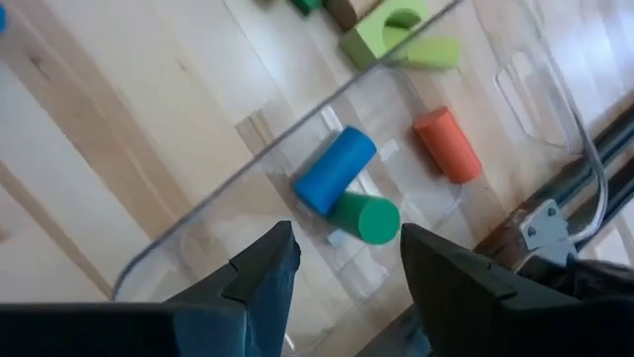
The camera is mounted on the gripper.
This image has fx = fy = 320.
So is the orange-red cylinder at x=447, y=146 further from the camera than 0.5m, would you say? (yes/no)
no
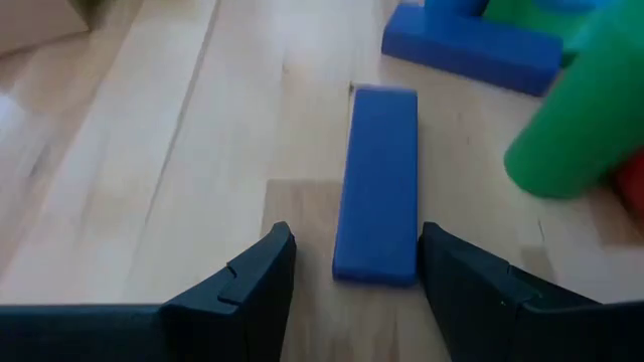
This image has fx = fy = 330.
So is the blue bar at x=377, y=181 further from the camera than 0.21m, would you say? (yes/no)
no
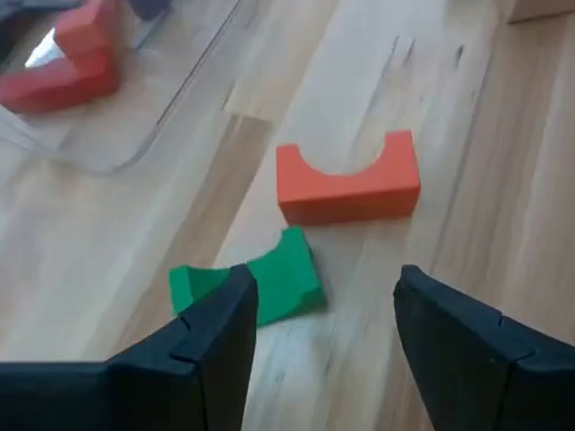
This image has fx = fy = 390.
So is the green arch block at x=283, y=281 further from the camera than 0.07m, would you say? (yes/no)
yes
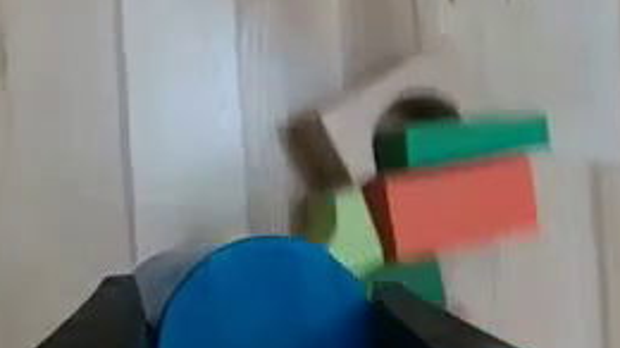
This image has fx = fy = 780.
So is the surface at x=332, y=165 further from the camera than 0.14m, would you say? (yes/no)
yes
